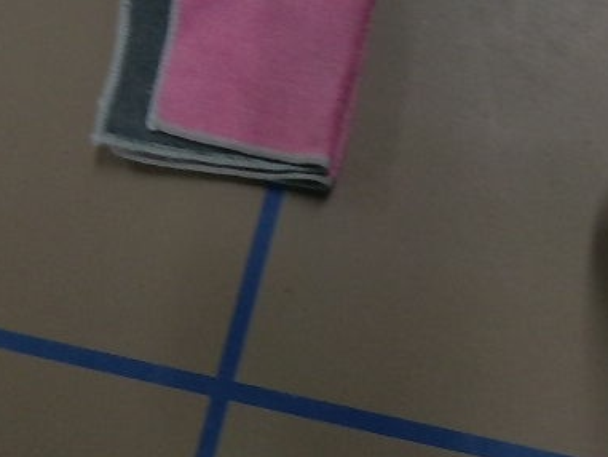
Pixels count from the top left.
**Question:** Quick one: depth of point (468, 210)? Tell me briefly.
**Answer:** Looks like 38.2 cm.

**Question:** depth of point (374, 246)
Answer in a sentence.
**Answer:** That's 38.8 cm.

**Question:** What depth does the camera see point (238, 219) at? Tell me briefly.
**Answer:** 40.1 cm.

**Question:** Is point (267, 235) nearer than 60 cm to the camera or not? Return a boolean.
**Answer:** true

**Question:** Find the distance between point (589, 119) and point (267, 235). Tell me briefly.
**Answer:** Around 18.2 cm, point to point.

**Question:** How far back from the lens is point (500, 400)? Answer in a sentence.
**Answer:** That's 36.8 cm.

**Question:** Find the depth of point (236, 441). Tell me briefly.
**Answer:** Approximately 38.8 cm.

